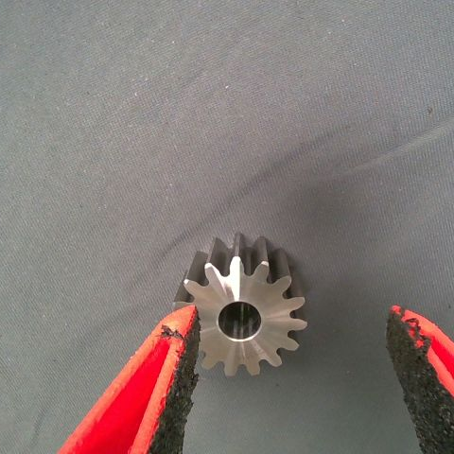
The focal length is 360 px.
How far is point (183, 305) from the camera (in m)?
0.130
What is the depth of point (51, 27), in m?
0.129
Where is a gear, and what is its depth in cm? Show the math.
Location: (236, 288)
Edge pixels: (214, 243), (263, 359)
Size in pixels = √((263 - 214)² + (359 - 243)²) = 126 px
True size ≈ 4.8 cm
Distance from the camera = focal length × true size / size in pixels = 360 × 4.8 / 126 = 13.7 cm
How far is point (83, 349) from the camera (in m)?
0.169
